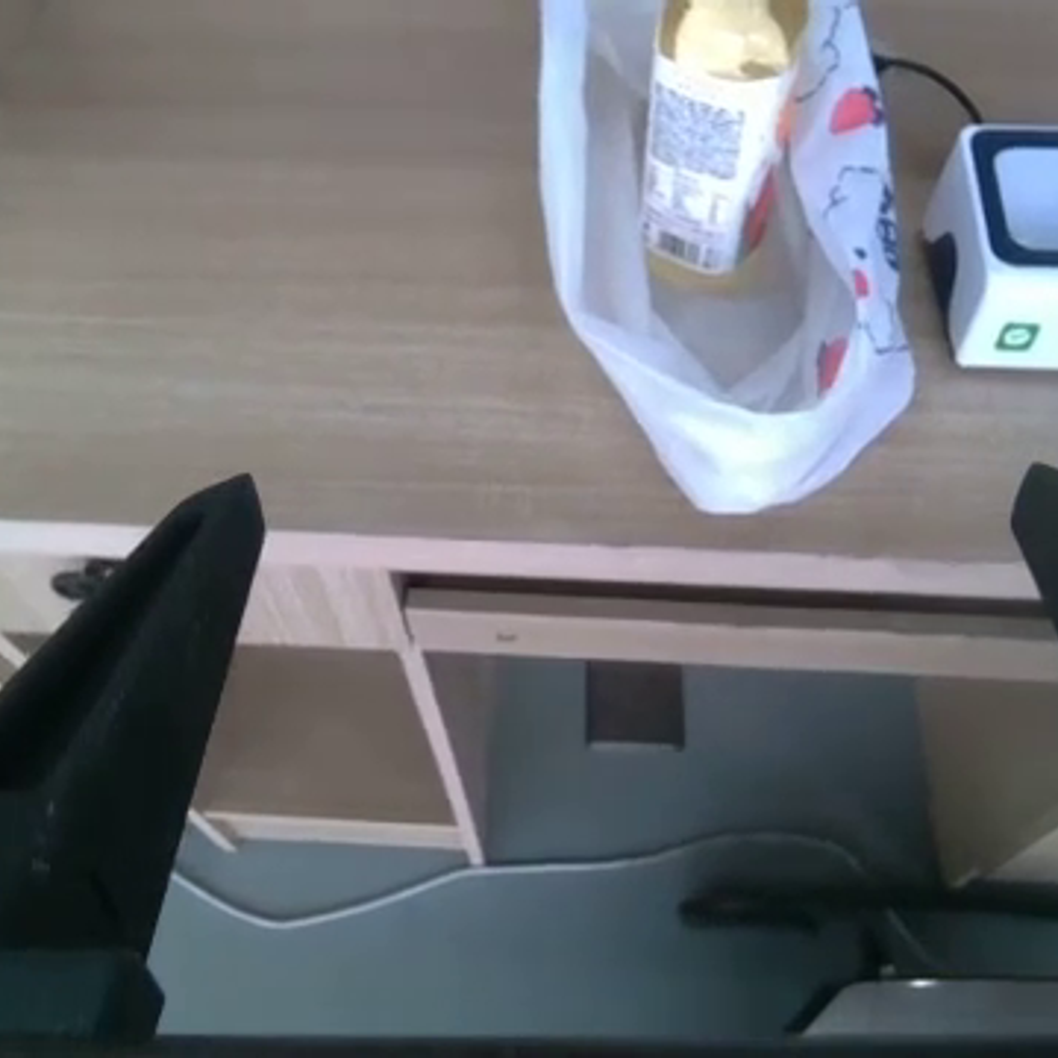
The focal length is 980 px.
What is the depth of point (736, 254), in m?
0.520
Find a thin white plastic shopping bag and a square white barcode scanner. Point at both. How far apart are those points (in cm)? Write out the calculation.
Thin white plastic shopping bag: pixel (762, 377), depth ≈ 50.1 cm
Square white barcode scanner: pixel (1056, 274), depth ≈ 46.6 cm
Difference across the image ≈ 14.1 cm
Depth difference = 50.1 − 46.6 = 3.5 cm
Distance = √(difference across the image² + depth difference²) = √(14.1² + 3.5²) = 14.5 cm
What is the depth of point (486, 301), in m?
0.537
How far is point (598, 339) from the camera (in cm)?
40.3
